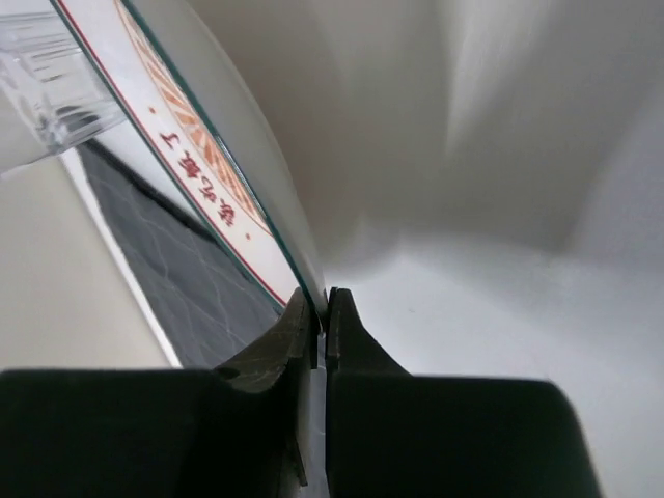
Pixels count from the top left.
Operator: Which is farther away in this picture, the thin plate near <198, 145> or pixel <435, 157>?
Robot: the thin plate near <198, 145>
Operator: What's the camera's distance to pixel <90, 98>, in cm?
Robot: around 24.8 centimeters
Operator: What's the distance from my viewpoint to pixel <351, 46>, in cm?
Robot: around 12.0 centimeters
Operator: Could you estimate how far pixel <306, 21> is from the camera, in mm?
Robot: around 126 millimeters
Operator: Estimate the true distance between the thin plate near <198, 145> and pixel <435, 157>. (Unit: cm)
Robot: around 12.2 centimeters
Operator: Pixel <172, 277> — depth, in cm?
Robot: around 41.6 centimeters
